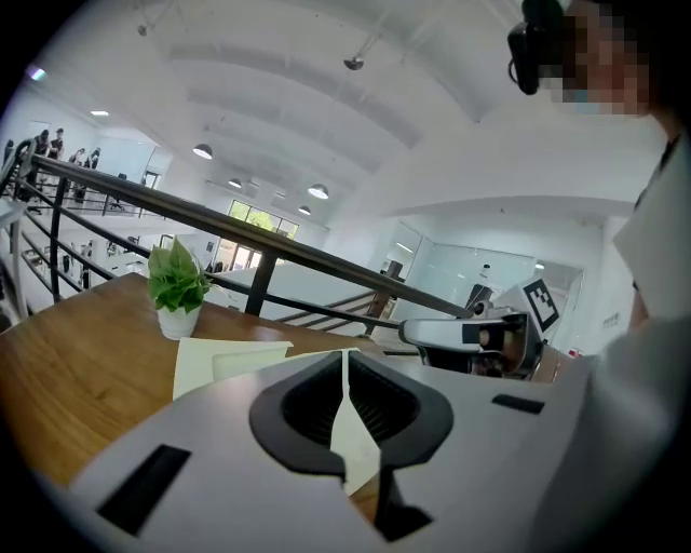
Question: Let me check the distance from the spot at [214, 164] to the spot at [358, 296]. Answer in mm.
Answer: 6122 millimetres.

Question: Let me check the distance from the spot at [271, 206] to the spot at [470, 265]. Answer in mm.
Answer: 6199 millimetres.

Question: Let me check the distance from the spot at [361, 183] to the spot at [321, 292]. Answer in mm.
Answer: 3526 millimetres.

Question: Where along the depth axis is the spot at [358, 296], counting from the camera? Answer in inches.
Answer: 92.1 inches.

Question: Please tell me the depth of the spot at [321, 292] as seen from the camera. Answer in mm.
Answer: 2118 millimetres.

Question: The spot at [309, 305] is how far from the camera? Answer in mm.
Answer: 666 millimetres.

